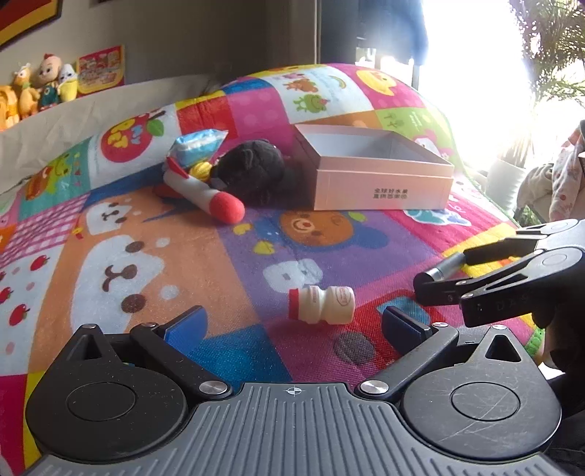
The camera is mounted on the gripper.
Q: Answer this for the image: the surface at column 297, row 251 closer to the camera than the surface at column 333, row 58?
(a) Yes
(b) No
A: a
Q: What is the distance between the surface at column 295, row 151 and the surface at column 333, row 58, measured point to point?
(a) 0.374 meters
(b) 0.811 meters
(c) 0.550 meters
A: b
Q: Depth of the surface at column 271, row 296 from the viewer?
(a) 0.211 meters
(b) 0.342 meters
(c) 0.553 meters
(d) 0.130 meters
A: a
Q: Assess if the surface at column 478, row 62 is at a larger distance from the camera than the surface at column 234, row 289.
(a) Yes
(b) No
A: a
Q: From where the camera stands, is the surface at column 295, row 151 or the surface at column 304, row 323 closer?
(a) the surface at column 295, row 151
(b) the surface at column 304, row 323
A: b
